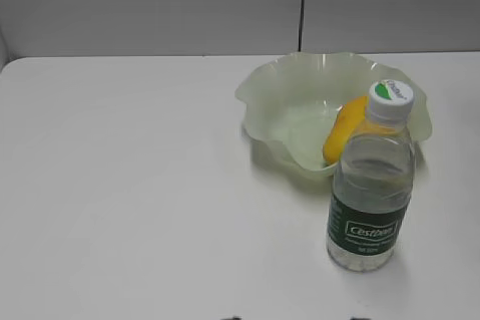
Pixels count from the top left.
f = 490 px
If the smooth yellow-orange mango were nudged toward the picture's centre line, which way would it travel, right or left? left
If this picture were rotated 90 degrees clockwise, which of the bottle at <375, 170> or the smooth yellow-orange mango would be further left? the bottle
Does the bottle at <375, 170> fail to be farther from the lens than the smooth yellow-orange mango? yes
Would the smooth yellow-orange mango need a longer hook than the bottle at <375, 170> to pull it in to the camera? yes
